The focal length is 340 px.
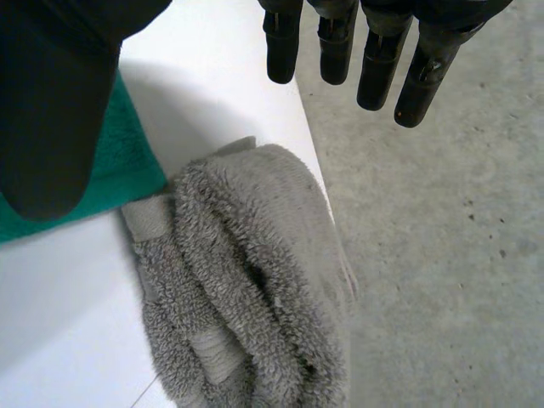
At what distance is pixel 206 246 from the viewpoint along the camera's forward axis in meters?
0.144

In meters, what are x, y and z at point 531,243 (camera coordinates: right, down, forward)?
(0.389, 0.063, 0.491)

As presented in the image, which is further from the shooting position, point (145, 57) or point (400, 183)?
point (400, 183)

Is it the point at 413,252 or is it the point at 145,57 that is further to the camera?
the point at 413,252

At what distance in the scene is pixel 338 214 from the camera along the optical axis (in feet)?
1.899

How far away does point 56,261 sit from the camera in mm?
130

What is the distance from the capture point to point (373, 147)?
1.720 feet

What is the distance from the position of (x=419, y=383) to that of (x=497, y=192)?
39.3 cm

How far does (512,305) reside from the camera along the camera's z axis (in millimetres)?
528

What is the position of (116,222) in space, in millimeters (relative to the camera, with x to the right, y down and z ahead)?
(-73, 10, 159)

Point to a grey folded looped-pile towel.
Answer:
(247,297)

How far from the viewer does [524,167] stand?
1.520ft

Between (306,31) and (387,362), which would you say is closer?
(306,31)

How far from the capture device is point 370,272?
0.593 metres

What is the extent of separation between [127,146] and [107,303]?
7.7 cm

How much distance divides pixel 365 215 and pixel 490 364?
33.7cm

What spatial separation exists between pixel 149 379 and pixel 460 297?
0.549 meters

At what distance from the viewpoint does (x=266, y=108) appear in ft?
1.242
